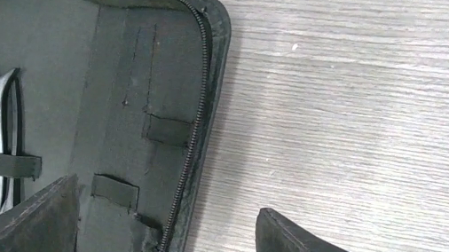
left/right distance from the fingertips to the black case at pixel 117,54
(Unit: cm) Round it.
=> 3 centimetres to the left
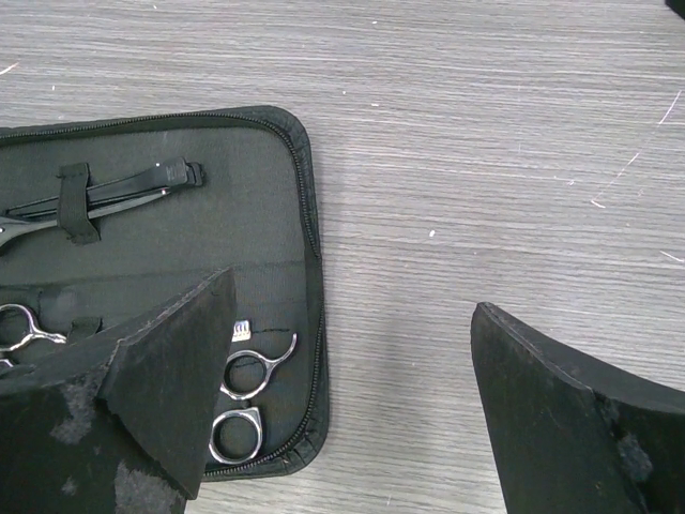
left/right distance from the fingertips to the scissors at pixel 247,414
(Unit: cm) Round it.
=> 5 centimetres to the left
